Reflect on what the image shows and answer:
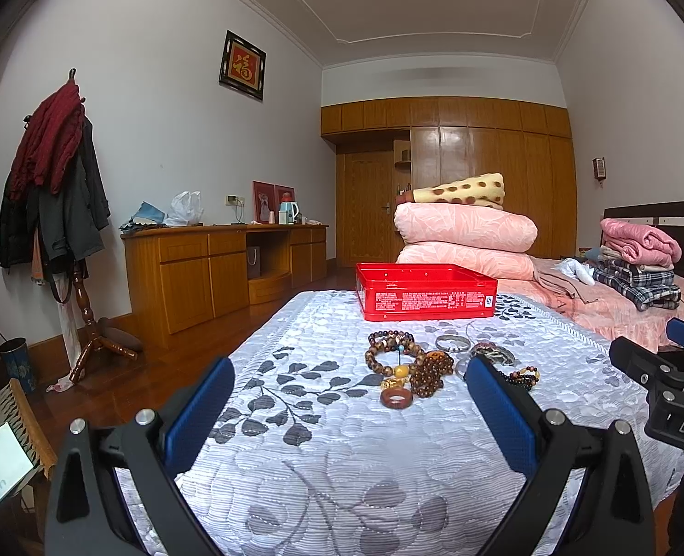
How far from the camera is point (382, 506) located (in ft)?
0.399

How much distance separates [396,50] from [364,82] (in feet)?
2.358

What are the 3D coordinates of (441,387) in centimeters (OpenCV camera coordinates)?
(9.6, 10.7, 25.0)

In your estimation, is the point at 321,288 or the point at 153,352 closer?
the point at 153,352

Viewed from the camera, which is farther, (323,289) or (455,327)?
(323,289)

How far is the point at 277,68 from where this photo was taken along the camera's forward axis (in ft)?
8.725

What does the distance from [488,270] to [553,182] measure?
2.911 m

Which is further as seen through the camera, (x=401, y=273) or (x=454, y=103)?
(x=454, y=103)

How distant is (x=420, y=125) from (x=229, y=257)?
300.1cm

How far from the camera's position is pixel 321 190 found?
4.019 m

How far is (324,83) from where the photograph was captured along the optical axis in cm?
370.9

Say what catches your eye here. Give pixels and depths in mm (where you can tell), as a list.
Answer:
- coat stand [83,308]
- wooden cabinet [221,267]: 1754 mm
- open red tin box [423,291]: 447 mm
- silver bangle [452,343]
- chair [32,423]
- reddish ring [396,398]

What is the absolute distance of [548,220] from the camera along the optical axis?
2.851 m

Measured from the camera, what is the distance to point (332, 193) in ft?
14.269

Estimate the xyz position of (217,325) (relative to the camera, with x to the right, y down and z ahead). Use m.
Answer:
(-0.809, 0.305, 1.695)

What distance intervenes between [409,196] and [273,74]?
267.0cm

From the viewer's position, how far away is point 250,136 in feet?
8.180

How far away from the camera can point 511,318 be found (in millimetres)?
448
